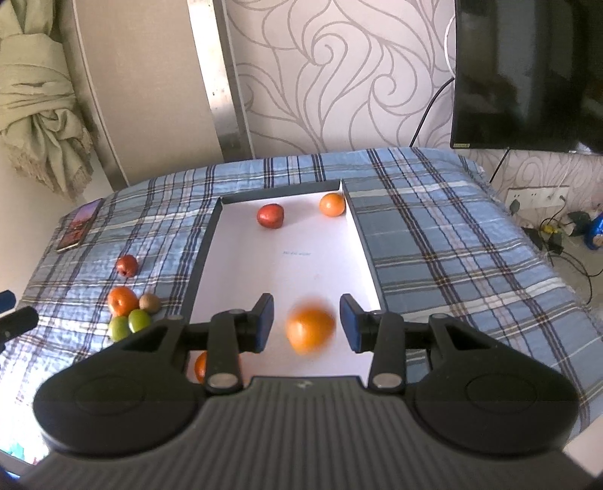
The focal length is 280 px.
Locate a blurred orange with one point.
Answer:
(310,328)

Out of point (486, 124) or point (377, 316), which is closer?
point (377, 316)

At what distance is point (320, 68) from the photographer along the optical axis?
0.515 metres

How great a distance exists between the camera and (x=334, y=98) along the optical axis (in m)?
0.560

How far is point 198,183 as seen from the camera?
47.1cm

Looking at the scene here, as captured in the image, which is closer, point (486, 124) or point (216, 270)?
point (216, 270)

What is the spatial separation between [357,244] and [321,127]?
0.393 metres

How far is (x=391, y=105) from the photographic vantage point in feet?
1.854

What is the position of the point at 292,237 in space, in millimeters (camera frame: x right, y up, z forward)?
(-17, -6, 347)

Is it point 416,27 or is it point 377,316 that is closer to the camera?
point 377,316

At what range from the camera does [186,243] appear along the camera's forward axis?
0.367 m

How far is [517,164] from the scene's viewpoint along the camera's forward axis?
639 millimetres

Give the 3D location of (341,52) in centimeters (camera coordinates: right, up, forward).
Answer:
(7.2, 37.3, 49.2)

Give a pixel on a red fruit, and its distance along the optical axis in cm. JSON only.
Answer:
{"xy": [270, 215], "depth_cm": 34.9}

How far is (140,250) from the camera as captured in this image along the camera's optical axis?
372mm

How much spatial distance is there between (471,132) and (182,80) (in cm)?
62.6

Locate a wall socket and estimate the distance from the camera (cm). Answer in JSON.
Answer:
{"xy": [535, 196], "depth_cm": 70.6}

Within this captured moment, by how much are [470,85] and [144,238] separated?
0.669 m

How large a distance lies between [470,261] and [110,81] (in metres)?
0.748

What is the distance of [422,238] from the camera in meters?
0.323
